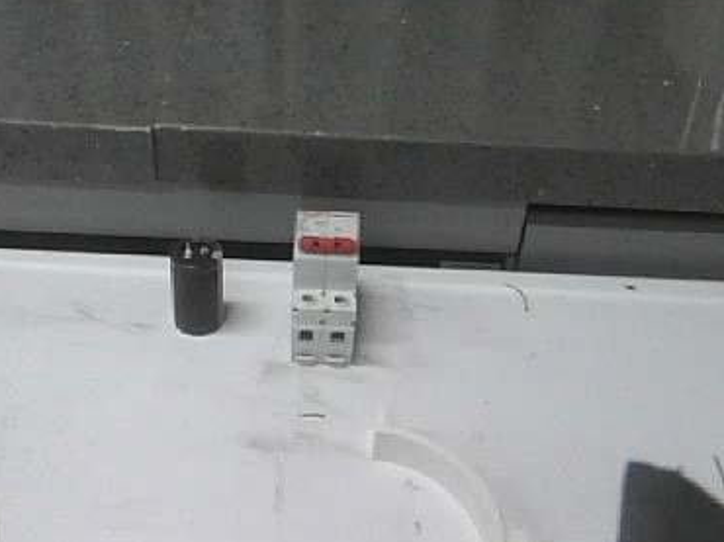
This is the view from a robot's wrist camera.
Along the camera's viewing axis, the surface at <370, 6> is 70 centimeters out.
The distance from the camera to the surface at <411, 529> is 46 centimeters.
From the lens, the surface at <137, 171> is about 57 centimeters away.
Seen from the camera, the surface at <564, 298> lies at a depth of 60 centimeters.
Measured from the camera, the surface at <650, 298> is 61 centimeters away.
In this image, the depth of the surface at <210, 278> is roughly 53 centimeters.
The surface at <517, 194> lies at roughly 58 centimeters from the camera.
